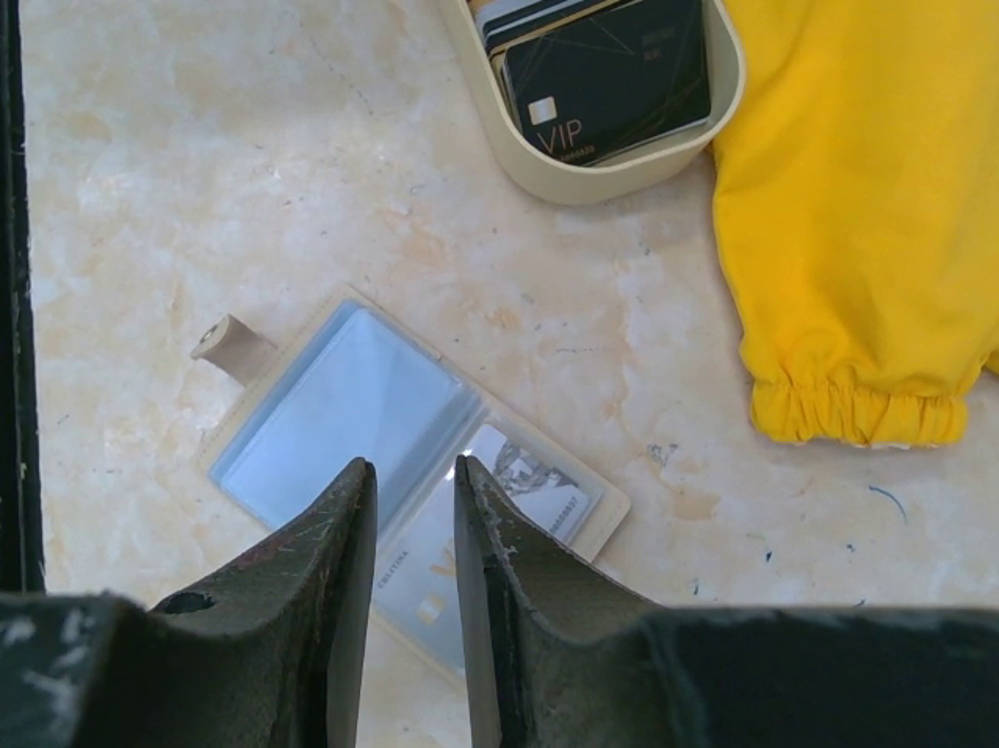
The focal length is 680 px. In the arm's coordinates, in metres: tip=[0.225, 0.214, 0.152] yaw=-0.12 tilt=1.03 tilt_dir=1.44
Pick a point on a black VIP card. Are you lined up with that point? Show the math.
Black VIP card: pixel (605, 71)
Going straight down, the gripper lands at: (412, 482)
Offset right in the picture ≈ 0.078 m
Offset up in the picture ≈ 0.167 m
Picture right, in the arm's axes = (cos(yaw), sin(yaw)) = (cos(-0.12), sin(-0.12)) = (0.993, -0.120)
Picture up, in the arm's axes = (-sin(yaw), cos(yaw)) = (0.120, 0.993)
Move = offset right * picture right + offset up * picture up = 0.078 * (0.993, -0.120) + 0.167 * (0.120, 0.993) = (0.097, 0.156) m
Target = tip + move = (0.225, 0.214) + (0.097, 0.156) = (0.322, 0.370) m
Distance to move = sqrt(0.097^2 + 0.156^2) = 0.184 m
Lined up (within 0.02 m)? 0.184 >= 0.02, so no
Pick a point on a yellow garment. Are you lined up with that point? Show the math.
Yellow garment: pixel (877, 230)
Going straight down, the gripper lands at: (412, 482)
Offset right in the picture ≈ 0.176 m
Offset up in the picture ≈ 0.096 m
Picture right, in the arm's axes = (cos(yaw), sin(yaw)) = (cos(-0.12), sin(-0.12)) = (0.993, -0.120)
Picture up, in the arm's axes = (-sin(yaw), cos(yaw)) = (0.120, 0.993)
Move = offset right * picture right + offset up * picture up = 0.176 * (0.993, -0.120) + 0.096 * (0.120, 0.993) = (0.186, 0.074) m
Target = tip + move = (0.225, 0.214) + (0.186, 0.074) = (0.411, 0.288) m
Distance to move = sqrt(0.186^2 + 0.074^2) = 0.200 m
Lined up (within 0.02 m)? 0.200 >= 0.02, so no
